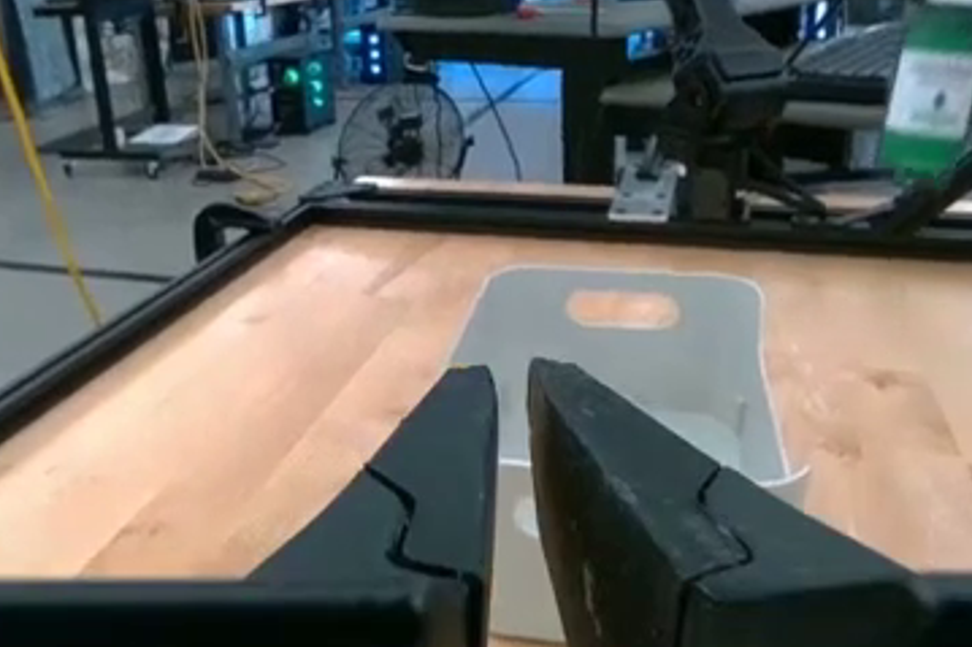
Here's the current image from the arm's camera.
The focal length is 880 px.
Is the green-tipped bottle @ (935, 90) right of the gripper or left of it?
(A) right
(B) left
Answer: A
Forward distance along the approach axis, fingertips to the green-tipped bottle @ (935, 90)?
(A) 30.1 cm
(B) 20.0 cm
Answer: A
